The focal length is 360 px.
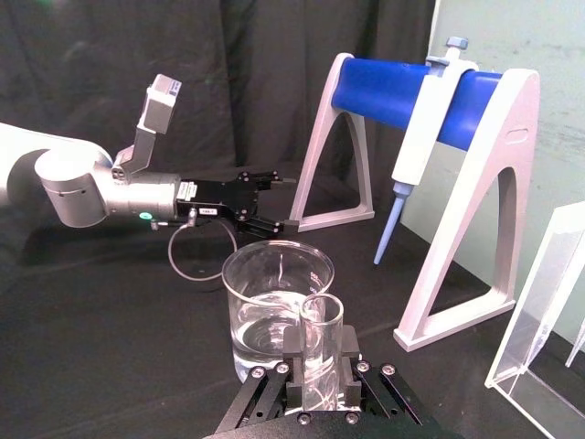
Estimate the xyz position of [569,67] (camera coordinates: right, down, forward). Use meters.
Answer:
(0.472, -0.261, 0.608)

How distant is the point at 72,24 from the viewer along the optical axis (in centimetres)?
67.7

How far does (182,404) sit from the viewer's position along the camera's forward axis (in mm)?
324

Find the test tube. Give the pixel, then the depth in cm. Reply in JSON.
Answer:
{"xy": [320, 341], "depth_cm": 13.4}

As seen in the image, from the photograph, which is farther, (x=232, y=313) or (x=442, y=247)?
(x=442, y=247)

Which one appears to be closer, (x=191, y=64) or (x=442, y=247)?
(x=442, y=247)

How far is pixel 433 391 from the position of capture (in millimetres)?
338

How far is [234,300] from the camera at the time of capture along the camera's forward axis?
0.282m

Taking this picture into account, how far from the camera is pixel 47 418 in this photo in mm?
311

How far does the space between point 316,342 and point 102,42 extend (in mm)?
790

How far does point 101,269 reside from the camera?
0.502m

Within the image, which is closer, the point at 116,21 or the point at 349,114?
the point at 349,114

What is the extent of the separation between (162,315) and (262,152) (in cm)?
57.9

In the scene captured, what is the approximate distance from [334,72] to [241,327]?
39.0 centimetres

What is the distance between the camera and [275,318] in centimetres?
27.2

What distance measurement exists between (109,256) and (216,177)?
0.348 meters

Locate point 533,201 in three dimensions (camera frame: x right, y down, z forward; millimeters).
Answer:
(479, -37, 708)

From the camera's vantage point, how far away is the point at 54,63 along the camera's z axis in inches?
27.42
